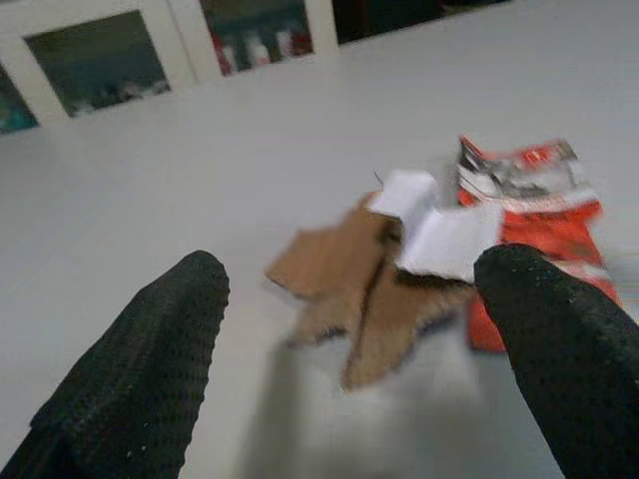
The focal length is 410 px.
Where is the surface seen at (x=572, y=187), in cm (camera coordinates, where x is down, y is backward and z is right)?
(-2.6, -20.8, 12.9)

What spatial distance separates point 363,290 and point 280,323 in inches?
1.80

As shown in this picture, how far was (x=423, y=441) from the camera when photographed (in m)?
0.13

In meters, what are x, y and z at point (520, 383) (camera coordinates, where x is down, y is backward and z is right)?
(0.030, -0.084, 0.041)

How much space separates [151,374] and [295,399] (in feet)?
0.34

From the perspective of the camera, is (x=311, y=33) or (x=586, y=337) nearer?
(x=586, y=337)

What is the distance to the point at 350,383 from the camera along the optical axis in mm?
156

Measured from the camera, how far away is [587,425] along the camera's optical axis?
2.60 inches

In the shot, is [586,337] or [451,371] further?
[451,371]

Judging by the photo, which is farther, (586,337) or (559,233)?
(559,233)

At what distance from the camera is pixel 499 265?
0.296 feet

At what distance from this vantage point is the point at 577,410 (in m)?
0.07

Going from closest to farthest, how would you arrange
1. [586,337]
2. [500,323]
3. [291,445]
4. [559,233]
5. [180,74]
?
[586,337] < [500,323] < [291,445] < [559,233] < [180,74]

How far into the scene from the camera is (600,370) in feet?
0.21

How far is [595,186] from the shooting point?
22.6cm

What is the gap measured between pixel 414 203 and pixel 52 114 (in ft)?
3.15

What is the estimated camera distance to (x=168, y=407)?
0.07 m

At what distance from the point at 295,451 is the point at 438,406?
2.08 inches

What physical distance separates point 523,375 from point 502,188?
0.17 metres

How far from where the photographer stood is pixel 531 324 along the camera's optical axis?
3.00 inches

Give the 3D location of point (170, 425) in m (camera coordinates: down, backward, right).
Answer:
(0.030, -0.065, -0.025)

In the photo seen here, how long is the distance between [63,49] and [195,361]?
1008mm

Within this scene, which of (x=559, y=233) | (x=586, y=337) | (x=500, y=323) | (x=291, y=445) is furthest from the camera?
(x=559, y=233)
